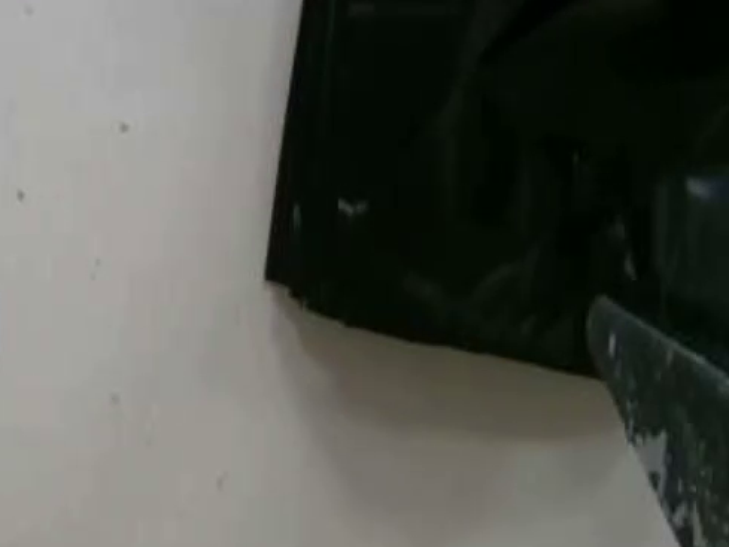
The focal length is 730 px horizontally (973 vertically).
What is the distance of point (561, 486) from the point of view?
561 millimetres

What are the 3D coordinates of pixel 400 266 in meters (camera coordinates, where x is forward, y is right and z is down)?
(0.461, 0.020, -0.003)

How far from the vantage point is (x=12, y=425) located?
1.539 feet

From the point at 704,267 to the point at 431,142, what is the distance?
18.3 cm

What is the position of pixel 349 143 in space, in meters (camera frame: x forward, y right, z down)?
(0.449, -0.011, -0.058)

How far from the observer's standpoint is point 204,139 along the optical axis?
46.4 centimetres

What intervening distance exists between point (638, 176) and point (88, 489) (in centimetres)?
38.7

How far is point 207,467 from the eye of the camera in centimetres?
50.4

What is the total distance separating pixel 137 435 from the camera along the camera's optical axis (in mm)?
489

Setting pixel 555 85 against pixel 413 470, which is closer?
pixel 555 85

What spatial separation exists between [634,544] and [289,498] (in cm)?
26.1

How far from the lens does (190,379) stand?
49.0 centimetres

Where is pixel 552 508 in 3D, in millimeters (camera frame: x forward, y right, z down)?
(563, 135, 131)

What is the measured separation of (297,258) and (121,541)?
0.666 ft

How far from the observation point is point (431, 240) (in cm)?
45.8

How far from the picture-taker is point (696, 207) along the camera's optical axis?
483 millimetres

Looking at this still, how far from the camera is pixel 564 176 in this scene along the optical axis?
17.90 inches

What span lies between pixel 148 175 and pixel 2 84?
10.1 centimetres

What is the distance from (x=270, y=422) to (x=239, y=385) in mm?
31
